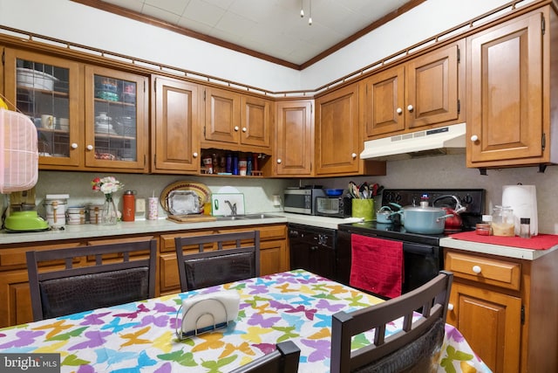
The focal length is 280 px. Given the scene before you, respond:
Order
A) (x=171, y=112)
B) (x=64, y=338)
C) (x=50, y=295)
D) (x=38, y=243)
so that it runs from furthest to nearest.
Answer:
1. (x=171, y=112)
2. (x=38, y=243)
3. (x=50, y=295)
4. (x=64, y=338)

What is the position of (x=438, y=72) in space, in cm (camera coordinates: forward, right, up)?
(197, 114, 80)

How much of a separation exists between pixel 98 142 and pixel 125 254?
4.93ft

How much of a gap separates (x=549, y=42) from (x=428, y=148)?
2.60 ft

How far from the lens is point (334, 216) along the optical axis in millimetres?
2715

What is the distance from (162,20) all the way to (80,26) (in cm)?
69

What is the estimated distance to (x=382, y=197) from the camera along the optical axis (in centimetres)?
264

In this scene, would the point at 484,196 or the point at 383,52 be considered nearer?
the point at 484,196

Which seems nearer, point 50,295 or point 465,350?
point 465,350

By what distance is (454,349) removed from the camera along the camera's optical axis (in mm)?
772

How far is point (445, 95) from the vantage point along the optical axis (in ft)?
6.33

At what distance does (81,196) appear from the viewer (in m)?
2.40

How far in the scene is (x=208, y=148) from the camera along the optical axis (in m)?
2.89

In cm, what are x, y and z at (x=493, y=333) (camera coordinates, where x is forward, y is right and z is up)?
(141, 110, -75)

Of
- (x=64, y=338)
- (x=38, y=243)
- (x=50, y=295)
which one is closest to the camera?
(x=64, y=338)

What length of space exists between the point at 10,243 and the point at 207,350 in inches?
70.2

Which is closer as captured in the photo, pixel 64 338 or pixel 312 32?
pixel 64 338

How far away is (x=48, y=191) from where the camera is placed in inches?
88.8

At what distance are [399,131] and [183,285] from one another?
1903 mm

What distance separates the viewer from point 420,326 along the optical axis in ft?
1.89

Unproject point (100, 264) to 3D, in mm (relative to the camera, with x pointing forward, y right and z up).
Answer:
(1115, -718, -313)

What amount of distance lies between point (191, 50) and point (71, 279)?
2.54 meters

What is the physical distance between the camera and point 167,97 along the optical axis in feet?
8.12
